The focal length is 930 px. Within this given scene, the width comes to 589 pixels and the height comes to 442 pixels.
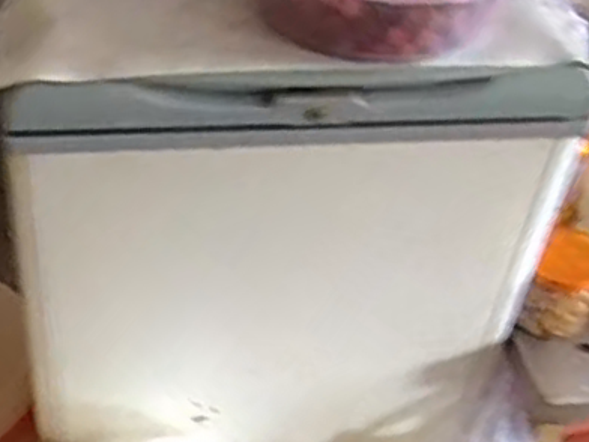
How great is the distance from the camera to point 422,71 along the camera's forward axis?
936mm

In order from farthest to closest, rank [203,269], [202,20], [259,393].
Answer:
[259,393]
[203,269]
[202,20]

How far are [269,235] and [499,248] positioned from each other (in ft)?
0.966

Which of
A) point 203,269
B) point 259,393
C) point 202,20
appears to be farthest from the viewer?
point 259,393

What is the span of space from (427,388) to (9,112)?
724mm

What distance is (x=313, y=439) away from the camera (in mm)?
1284

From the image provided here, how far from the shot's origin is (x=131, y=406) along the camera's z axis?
3.690ft

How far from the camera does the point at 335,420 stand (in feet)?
4.196

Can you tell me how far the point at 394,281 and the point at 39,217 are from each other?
18.03 inches

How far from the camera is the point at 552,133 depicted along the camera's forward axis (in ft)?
3.418

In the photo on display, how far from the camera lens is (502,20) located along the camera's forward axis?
0.984 m

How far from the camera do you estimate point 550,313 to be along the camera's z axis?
1238mm

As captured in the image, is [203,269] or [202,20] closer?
[202,20]

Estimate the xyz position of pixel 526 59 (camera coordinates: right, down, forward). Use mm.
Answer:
(240, -168, 989)

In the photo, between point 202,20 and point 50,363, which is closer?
point 202,20

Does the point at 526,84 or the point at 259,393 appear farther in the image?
the point at 259,393

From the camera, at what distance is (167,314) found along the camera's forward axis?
42.55 inches

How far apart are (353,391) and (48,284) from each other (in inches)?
18.50

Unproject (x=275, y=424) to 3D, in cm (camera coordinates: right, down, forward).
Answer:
(-2.6, 27.5, 124.8)

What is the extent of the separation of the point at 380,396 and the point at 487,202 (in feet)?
1.121

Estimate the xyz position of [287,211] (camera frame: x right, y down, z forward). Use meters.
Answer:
(-0.008, -0.010, 1.016)

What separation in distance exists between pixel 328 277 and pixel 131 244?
0.261m

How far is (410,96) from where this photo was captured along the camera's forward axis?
3.112 ft
